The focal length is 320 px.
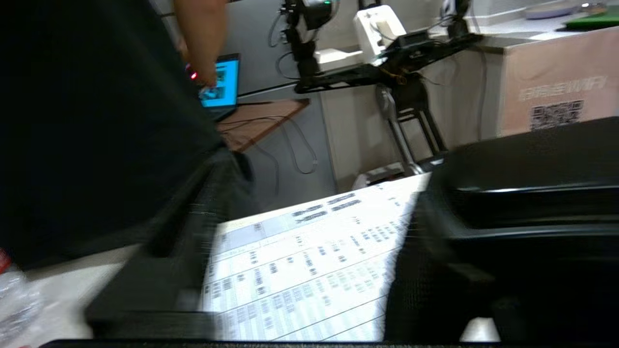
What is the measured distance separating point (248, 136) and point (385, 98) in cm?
62.1

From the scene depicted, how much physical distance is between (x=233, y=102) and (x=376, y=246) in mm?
978

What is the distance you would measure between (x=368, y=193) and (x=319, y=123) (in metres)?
1.21

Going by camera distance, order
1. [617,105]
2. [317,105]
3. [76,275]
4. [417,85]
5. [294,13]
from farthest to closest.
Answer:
[317,105] > [417,85] > [294,13] > [76,275] > [617,105]

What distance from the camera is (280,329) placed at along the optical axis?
251 millimetres

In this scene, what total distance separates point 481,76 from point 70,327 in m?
1.51

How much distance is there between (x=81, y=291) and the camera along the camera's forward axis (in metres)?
0.34

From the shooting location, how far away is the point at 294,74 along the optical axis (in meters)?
1.28

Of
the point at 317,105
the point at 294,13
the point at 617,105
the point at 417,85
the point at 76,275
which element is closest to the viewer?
the point at 617,105

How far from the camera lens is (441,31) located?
129.6 cm

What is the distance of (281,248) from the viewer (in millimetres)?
340

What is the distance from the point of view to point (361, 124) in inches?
65.89

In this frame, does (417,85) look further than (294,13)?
Yes

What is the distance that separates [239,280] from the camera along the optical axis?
30.9 centimetres

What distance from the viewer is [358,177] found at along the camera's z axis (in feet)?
5.76

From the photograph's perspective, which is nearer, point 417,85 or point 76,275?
point 76,275

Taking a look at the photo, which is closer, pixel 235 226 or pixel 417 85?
pixel 235 226

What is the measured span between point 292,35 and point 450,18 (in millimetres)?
657

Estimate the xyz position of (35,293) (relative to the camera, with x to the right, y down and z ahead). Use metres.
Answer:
(-0.284, 0.121, 0.322)

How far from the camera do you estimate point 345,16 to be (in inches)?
66.42

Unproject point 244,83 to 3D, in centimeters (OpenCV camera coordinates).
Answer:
(-26.6, -38.3, 129.3)

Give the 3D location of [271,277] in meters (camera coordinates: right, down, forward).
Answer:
(-0.037, 0.097, 0.305)

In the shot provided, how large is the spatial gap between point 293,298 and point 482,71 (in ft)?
4.54
